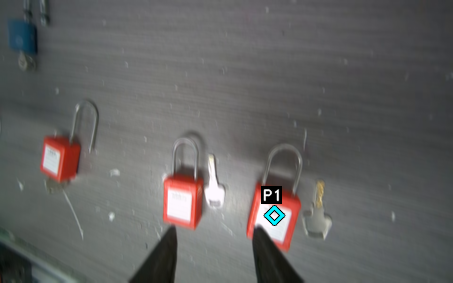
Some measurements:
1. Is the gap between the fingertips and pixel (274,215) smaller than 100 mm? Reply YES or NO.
YES
